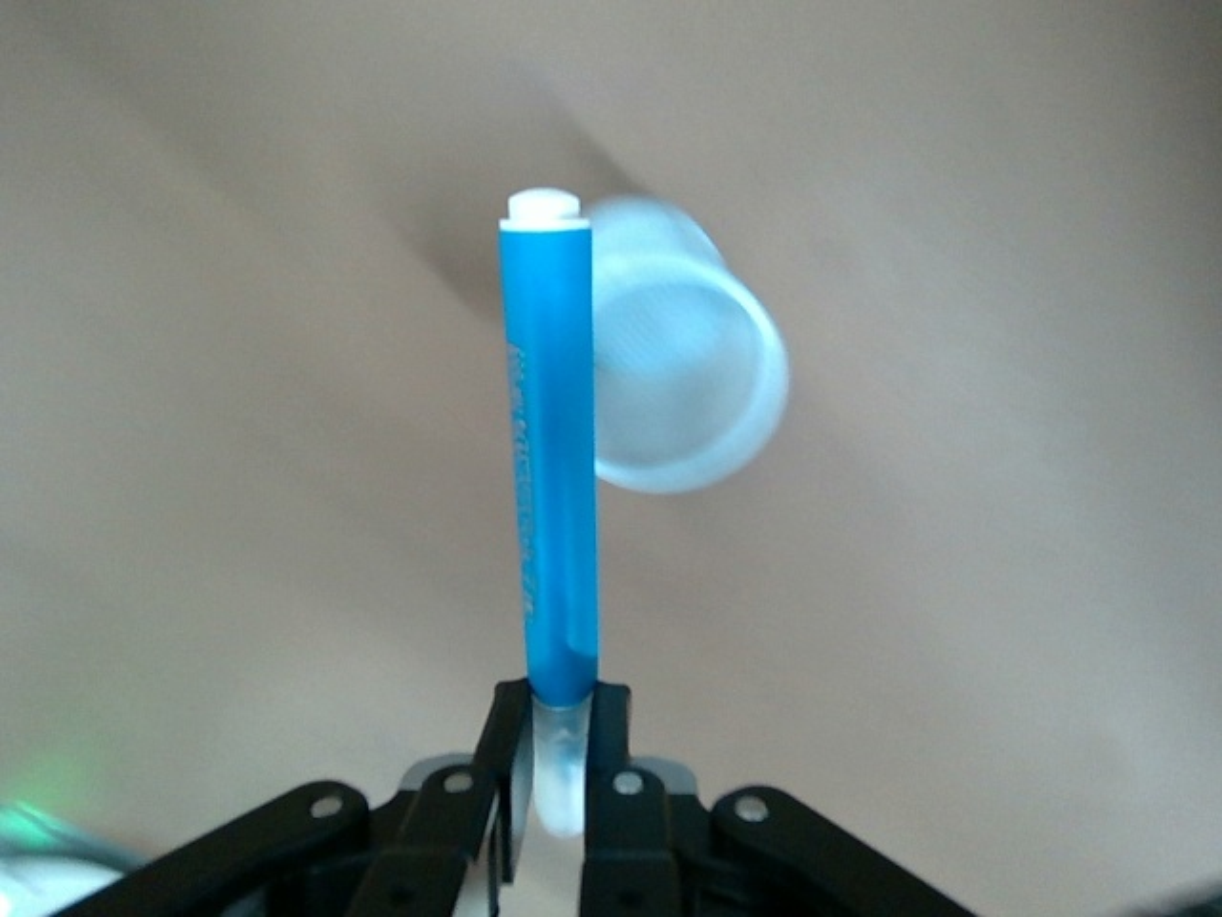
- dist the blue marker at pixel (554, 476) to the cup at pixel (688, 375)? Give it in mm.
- Approx. 219 mm
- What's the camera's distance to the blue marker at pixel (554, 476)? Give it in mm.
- Approx. 128 mm
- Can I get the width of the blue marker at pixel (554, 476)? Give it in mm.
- Approx. 14 mm
